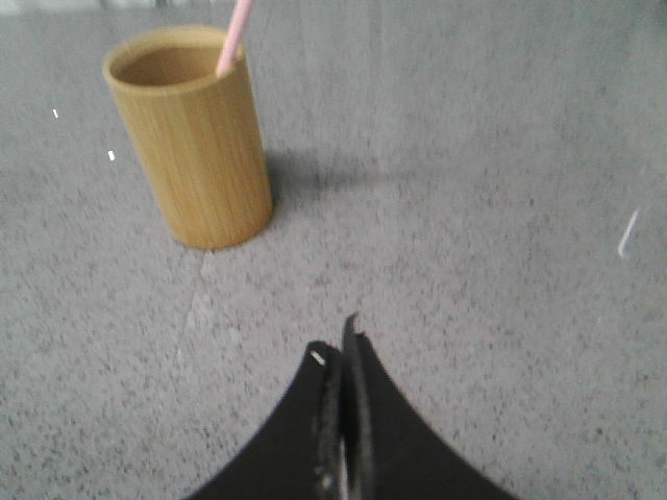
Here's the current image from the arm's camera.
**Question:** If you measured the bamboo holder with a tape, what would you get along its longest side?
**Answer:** About 5.8 in

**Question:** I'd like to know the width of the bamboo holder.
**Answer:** About 3.0 in

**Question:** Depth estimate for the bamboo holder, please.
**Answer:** About 11.4 in

